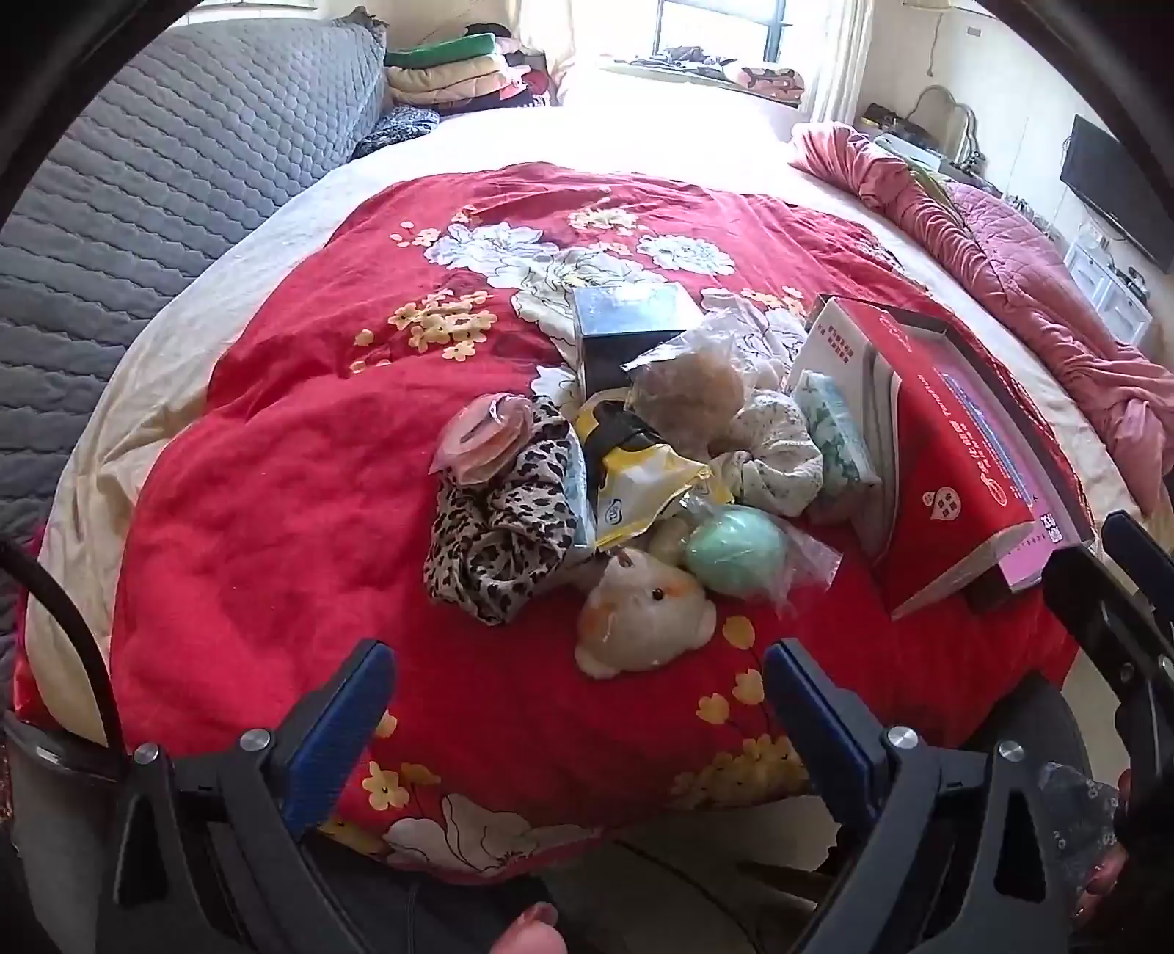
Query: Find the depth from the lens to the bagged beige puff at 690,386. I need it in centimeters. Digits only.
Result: 20.7
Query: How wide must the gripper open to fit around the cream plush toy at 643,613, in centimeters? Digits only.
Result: 5.1
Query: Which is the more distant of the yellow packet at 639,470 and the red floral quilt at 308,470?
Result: red floral quilt
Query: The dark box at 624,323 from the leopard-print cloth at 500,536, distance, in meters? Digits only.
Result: 0.140
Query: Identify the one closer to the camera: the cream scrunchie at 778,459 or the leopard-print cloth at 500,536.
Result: leopard-print cloth
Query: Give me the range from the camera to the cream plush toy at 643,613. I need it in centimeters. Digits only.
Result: 17.5
